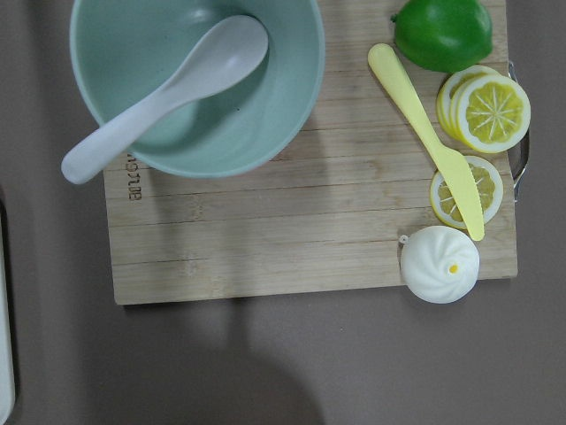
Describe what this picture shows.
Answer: A wooden cutting board on a grey surface holds a pale green bowl with a white spoon, a yellow knife, lemon slices, a green fruit and a white bun-shaped item.
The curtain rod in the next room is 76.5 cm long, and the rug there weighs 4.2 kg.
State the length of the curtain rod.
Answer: 76.5 cm
What's the 3D distance the surface at 250,279 to the wooden board seen at 292,239 in meters?
Answer: My estimate is 0.046 m.
Report the depth value at the mint bowl seen at 256,124. Answer in meters.
Answer: 0.262 m or so.
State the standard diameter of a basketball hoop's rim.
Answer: A standard basketball rim is 18 inches (about 46 cm) in diameter.
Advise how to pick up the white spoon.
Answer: Grip it by its handle.
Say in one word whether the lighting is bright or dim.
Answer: Dim
Where along the depth axis is the wooden board seen at 292,239, counting from the camera in meters?
Answer: It's 0.327 m away.
